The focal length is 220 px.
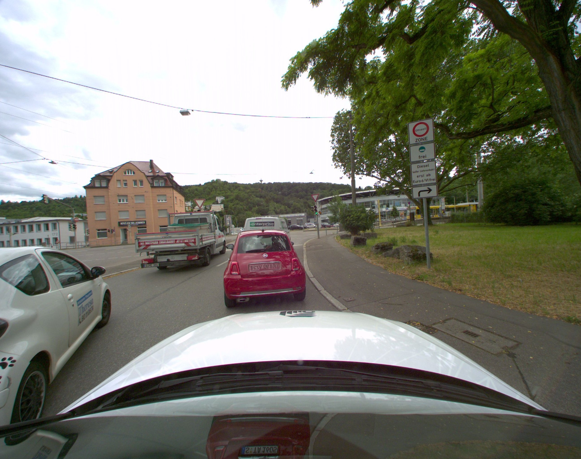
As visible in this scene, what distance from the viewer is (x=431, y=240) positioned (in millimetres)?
11465

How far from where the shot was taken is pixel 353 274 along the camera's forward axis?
606cm

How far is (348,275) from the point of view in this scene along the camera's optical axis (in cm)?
609

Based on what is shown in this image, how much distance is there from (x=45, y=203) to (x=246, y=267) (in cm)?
3267

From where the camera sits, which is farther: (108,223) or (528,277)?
(108,223)

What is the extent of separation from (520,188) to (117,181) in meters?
61.8

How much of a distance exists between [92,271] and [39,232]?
7243 centimetres

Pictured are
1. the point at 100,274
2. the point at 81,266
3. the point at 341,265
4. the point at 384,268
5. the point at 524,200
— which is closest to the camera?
the point at 81,266

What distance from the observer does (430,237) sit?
1233 centimetres

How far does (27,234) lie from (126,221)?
27968 millimetres

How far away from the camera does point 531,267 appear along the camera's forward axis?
507cm

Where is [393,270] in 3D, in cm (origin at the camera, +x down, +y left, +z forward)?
(120, -281, 620)

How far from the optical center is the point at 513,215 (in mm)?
18871

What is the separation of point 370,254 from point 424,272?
3.44 m

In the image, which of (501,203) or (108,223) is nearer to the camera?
(501,203)

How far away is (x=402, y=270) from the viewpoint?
6.12 metres

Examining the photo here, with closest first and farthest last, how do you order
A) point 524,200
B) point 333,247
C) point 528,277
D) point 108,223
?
point 528,277 < point 333,247 < point 524,200 < point 108,223

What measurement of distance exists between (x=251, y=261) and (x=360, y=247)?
742 cm

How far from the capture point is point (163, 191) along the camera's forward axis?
154ft

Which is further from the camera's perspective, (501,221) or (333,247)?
(501,221)

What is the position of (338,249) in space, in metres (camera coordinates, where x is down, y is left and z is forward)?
(1.06, -2.18, 10.83)

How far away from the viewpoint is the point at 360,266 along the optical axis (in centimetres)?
714

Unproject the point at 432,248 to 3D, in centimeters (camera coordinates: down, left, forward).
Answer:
(83, -567, 892)
